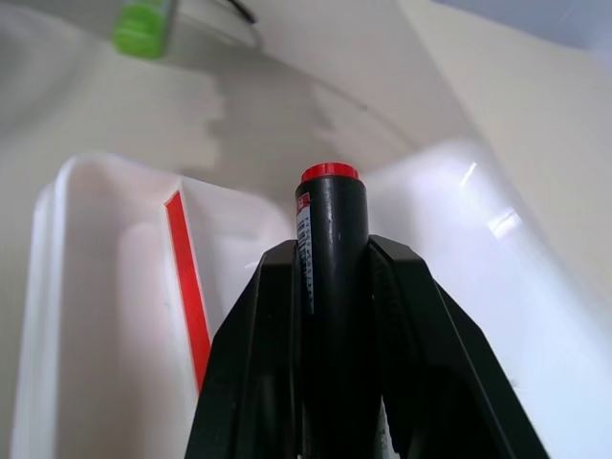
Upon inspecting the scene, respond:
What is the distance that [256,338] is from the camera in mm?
64

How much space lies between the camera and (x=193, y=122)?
0.651 ft

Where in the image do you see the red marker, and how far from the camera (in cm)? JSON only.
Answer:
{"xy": [330, 249], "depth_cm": 8.8}

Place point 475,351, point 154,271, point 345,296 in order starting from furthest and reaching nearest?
point 154,271 > point 345,296 > point 475,351

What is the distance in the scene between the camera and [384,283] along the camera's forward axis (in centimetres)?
7.7

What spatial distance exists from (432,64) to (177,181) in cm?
30.6

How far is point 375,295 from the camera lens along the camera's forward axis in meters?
0.084

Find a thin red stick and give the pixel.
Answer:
[188,288]

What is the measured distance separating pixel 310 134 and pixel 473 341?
0.185m

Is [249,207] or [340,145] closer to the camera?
[249,207]

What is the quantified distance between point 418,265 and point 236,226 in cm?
10.1

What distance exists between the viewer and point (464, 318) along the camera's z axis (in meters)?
0.066

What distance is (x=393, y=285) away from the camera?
0.072 metres

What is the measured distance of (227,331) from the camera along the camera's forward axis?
0.219 ft

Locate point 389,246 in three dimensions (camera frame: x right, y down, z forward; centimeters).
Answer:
(2.0, 0.4, 8.7)

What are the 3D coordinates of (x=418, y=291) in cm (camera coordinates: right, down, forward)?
(2.1, 1.1, 6.9)

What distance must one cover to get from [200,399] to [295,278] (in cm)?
2.9

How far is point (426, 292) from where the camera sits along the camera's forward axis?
69 mm

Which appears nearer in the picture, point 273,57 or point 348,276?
point 348,276
